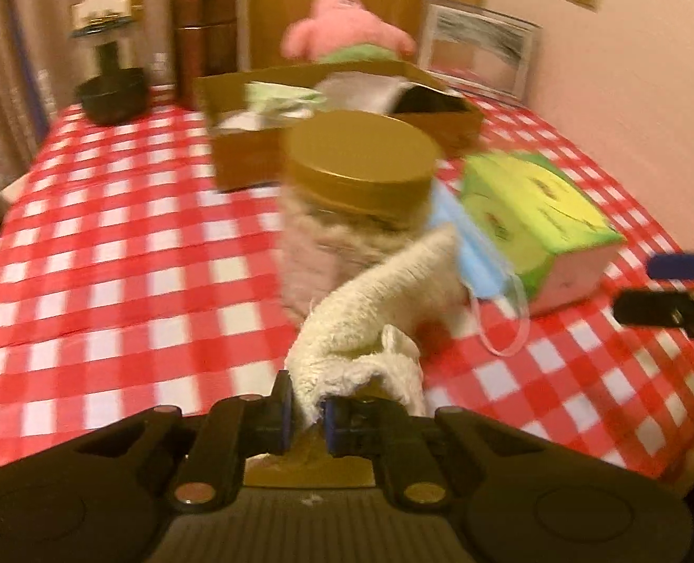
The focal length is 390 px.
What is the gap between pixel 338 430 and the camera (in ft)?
0.317

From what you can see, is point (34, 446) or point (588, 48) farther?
point (588, 48)

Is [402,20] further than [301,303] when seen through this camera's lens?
Yes

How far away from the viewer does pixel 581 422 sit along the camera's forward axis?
23.9cm

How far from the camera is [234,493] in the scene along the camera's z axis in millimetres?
59

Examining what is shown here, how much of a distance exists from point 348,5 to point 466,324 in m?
0.551

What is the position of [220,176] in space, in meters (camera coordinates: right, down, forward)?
(-0.126, -0.106, 0.370)

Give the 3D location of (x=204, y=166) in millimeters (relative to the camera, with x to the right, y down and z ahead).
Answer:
(-162, -134, 415)

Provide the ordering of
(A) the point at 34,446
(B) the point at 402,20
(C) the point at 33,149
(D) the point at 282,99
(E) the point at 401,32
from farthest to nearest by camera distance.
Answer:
(C) the point at 33,149 → (B) the point at 402,20 → (E) the point at 401,32 → (D) the point at 282,99 → (A) the point at 34,446

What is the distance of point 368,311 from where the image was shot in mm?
174

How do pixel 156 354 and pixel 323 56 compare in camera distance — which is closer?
pixel 156 354

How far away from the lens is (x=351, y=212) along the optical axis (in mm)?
198

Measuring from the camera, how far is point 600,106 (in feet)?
1.632

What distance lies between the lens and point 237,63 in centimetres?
52.3

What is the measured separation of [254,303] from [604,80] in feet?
2.049

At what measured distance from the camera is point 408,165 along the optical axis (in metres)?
0.201

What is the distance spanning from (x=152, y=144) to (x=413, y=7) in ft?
1.887

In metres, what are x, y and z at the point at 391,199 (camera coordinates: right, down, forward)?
(0.023, -0.042, 0.195)

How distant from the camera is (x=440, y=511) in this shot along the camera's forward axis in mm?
56

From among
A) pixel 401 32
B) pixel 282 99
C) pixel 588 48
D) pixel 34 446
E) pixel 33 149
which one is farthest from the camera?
pixel 33 149

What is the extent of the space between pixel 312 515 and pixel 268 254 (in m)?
0.290

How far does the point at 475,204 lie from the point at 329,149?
178mm

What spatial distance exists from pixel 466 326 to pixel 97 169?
0.448 meters
